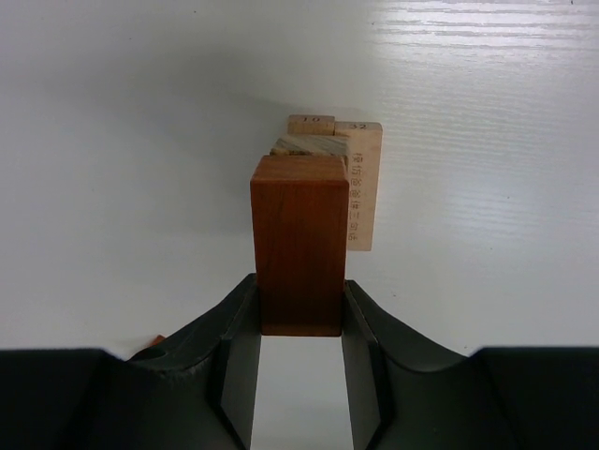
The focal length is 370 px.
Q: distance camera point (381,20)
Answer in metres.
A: 0.174 m.
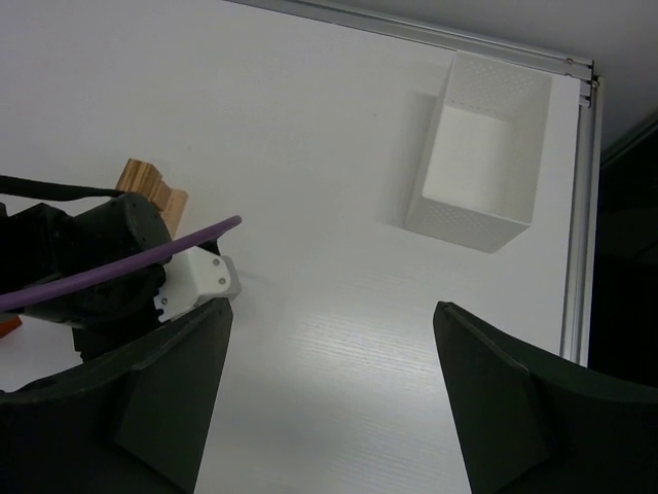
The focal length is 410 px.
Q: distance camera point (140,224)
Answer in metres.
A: 0.266 m.
